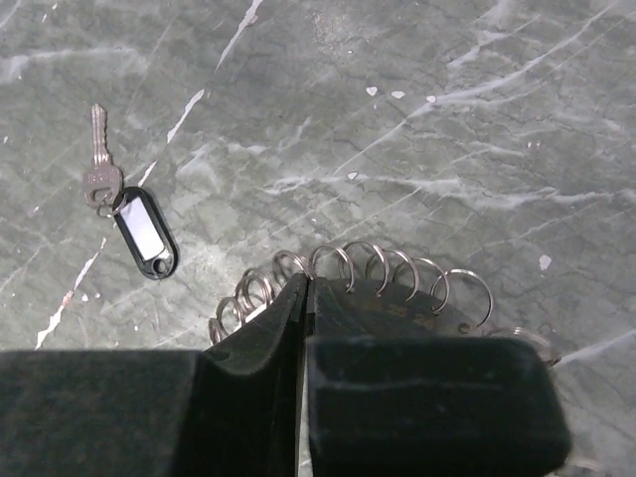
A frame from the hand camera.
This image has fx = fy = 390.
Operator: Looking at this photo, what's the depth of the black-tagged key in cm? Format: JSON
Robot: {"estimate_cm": 18.9}
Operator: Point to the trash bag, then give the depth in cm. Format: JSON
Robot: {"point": null, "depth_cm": null}
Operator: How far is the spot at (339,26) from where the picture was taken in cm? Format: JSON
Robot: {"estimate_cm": 16.3}
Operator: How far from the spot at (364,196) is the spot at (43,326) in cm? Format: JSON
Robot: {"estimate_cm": 18.9}
